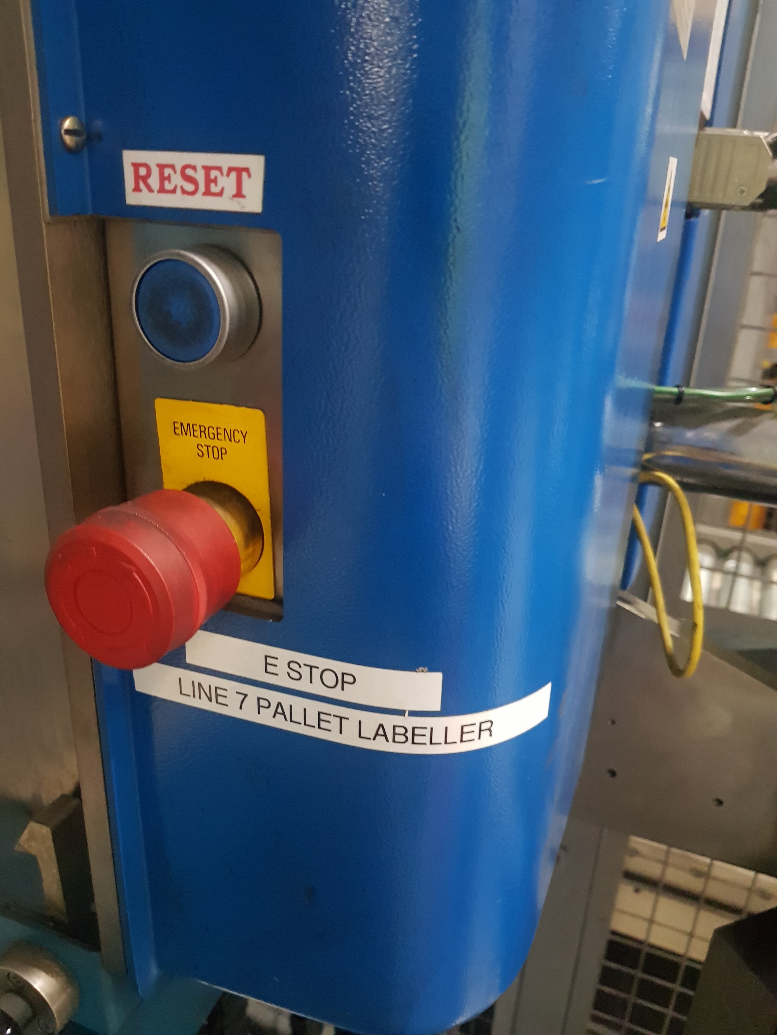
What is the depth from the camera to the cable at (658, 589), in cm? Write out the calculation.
Edge pixels: (642, 470), (692, 674)
Real span parallel to the image plane: about 8.9 cm
Apparent span = sqrt((692 - 642)^2 + (674 - 470)^2) = 210 px
Focal length: about 780 px
Distance = focal length * real span / apparent span = 780 * 8.9 / 210 = 33.1 cm
